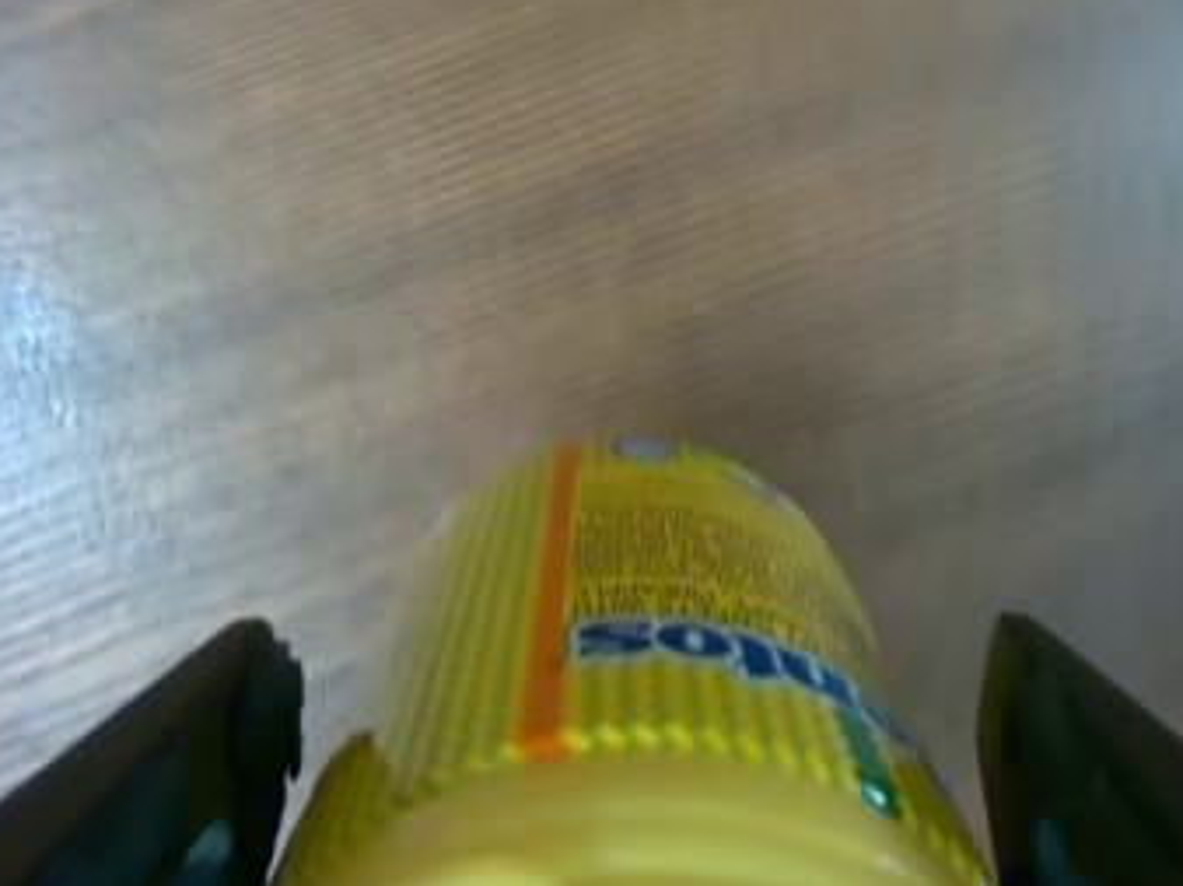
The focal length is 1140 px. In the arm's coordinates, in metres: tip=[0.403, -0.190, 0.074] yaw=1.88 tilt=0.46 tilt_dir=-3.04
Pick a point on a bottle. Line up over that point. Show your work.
Bottle: pixel (638, 674)
Spot straight below the gripper: (627, 677)
Gap right in the image ≈ 0.000 m
Gap up in the image ≈ 0.006 m
Image right, in the arm's axes = (cos(yaw), sin(yaw)) = (cos(1.88), sin(1.88)) = (-0.304, 0.953)
Image up, in the arm's axes = (-sin(yaw), cos(yaw)) = (-0.953, -0.304)
Move = gap right · image right + gap up · image up = 0.000 · (-0.304, 0.953) + 0.006 · (-0.953, -0.304) = (-0.006, -0.002) m
Target = tip + move = (0.403, -0.190) + (-0.006, -0.002) = (0.397, -0.192) m
Distance to move = √((-0.006)² + (-0.002)²) = 0.006 m
Lined up before moving (within 0.02 m)? 0.006 < 0.02, so yes
